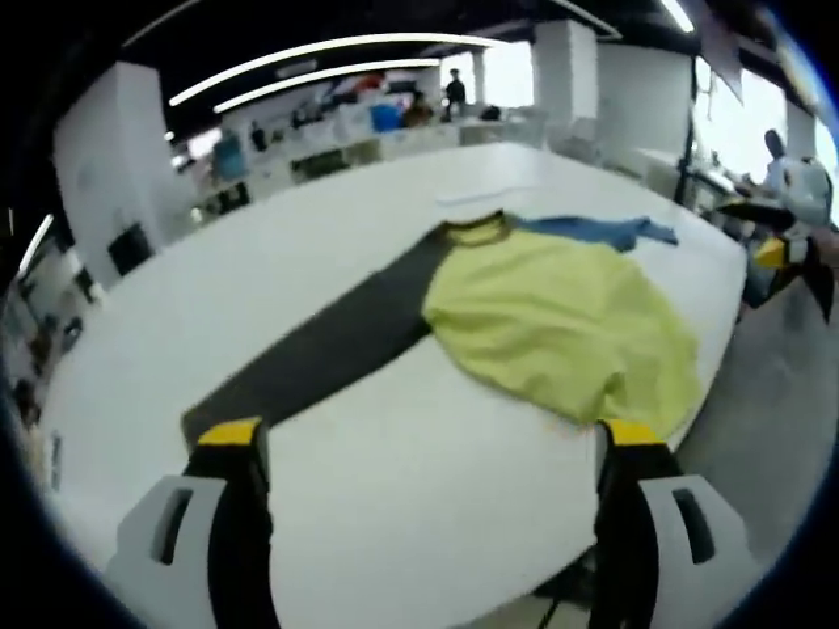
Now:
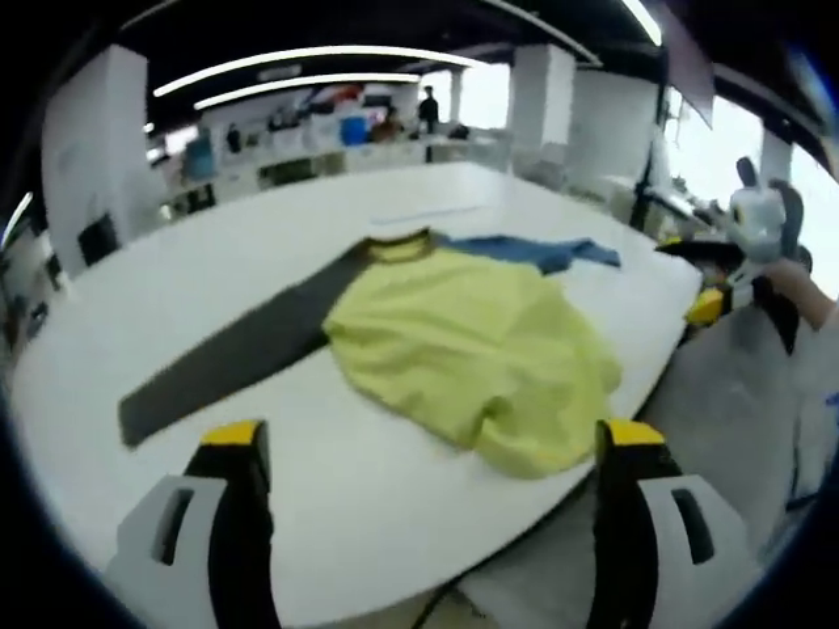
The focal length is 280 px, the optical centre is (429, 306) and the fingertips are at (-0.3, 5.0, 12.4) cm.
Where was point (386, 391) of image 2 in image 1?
[504, 375]
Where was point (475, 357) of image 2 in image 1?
[588, 335]
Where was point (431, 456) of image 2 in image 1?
[557, 436]
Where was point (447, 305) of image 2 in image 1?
[545, 287]
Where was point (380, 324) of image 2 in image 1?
[487, 308]
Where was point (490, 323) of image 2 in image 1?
[586, 301]
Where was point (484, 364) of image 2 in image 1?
[598, 342]
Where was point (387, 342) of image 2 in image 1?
[499, 326]
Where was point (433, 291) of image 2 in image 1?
[520, 273]
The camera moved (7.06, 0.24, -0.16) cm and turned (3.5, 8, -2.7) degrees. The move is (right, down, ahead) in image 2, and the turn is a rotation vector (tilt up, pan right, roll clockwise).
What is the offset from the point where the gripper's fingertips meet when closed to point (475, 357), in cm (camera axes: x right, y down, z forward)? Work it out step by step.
Match in image 1: (588, 335)
Lens distortion: too large to triangulate
Estimated depth ≈ 24.3 cm
Right of the camera = (x − centre x) × depth / focal length = (475 − 429) × 24.3 / 280 = 4.0 cm
Down from the camera = (y − centre y) × depth / focal length = (357 − 306) × 24.3 / 280 = 4.4 cm
Offset = (right, down, depth) − fingertips = (4.0, 4.4, 24.3) − (-0.3, 5.0, 12.4) = (4.3, -0.6, 11.9) cm
Would closing now pinch that exact spot? no
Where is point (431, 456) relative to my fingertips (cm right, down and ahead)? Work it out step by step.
Match in image 1: (557, 436)
Lens distortion: too large to triangulate
Estimated depth ≈ 20.5 cm
Right of the camera ≈ 0.2 cm
Down from the camera ≈ 12.3 cm
Offset = (right, down, depth) − fingertips = (0.2, 12.3, 20.5) − (-0.3, 5.0, 12.4) = (0.5, 7.3, 8.1) cm
Would closing now pinch that exact spot? no
